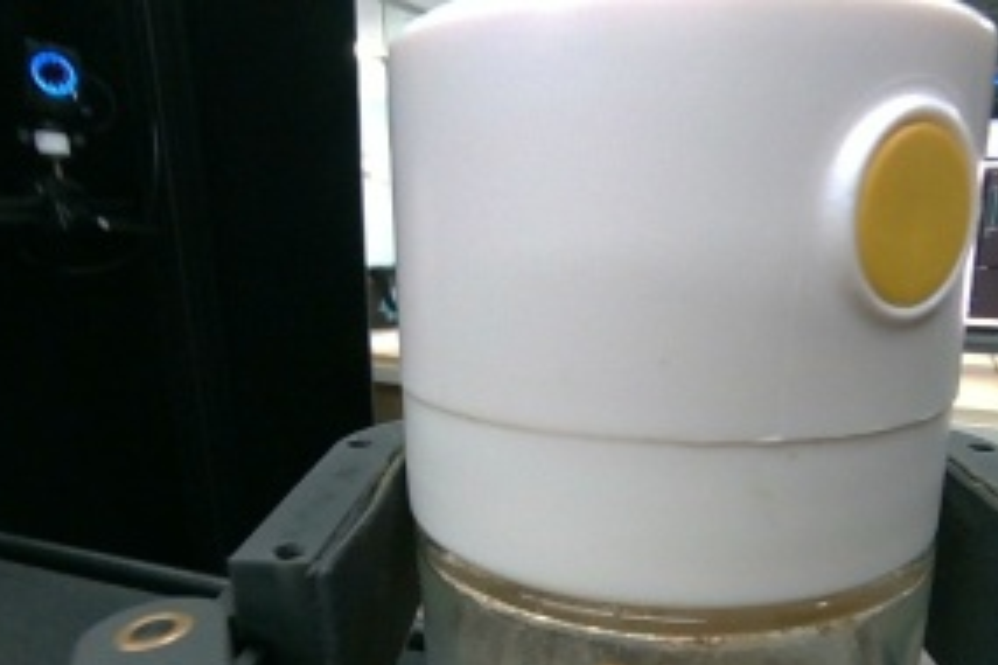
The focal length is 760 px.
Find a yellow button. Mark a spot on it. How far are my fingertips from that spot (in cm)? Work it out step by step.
Where the fingertips would meet: pixel (647, 465), depth ≈ 11.2 cm
Yellow button: pixel (915, 201), depth ≈ 5.7 cm
Forward = object depth - fingertip depth = 5.7 - 11.2 = -5.5 cm
Right of the fingertips ≈ 1.6 cm
Down from the fingertips ≈ -2.3 cm
Distance = sqrt(forward^2 + right^2 + down^2) = sqrt((-5.5)^2 + 1.6^2 + (-2.3)^2) = 6.2 cm
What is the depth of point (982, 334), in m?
1.529
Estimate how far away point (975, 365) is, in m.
1.452
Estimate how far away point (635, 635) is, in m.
0.064
